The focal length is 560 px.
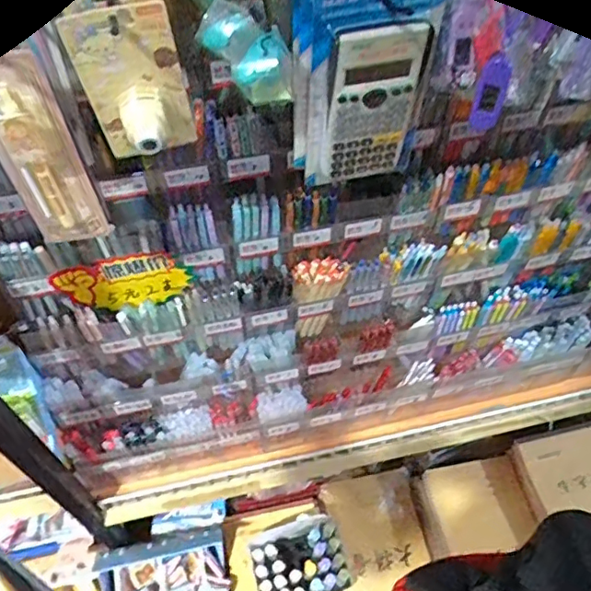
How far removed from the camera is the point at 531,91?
699 millimetres

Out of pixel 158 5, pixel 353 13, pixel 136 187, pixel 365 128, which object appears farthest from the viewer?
pixel 136 187

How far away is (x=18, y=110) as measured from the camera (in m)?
0.39

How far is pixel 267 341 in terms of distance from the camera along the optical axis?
80.1 cm

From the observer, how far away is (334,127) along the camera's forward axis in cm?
47.1

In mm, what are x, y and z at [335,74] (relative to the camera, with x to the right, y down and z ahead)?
(30, -169, 425)

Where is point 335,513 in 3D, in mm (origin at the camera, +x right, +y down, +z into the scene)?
(79, 428, 1099)

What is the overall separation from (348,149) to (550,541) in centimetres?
33.6

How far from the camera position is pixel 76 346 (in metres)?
0.72

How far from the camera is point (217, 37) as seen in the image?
41.3 cm

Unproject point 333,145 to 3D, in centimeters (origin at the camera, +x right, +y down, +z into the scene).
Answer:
(3.3, -13.0, 48.7)

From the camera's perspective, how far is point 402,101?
0.46 metres

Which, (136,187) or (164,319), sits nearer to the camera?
(136,187)

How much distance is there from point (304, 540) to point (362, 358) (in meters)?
0.41

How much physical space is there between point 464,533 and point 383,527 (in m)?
0.18

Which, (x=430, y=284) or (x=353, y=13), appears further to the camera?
(x=430, y=284)

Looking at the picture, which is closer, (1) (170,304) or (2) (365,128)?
(2) (365,128)

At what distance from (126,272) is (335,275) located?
0.27m

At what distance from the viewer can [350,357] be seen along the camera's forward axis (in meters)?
0.84

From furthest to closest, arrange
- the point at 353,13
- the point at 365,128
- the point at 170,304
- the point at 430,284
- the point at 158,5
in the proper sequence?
the point at 430,284, the point at 170,304, the point at 365,128, the point at 353,13, the point at 158,5

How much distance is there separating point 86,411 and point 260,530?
44.3 cm

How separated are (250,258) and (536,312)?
1.495 ft

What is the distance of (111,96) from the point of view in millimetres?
405
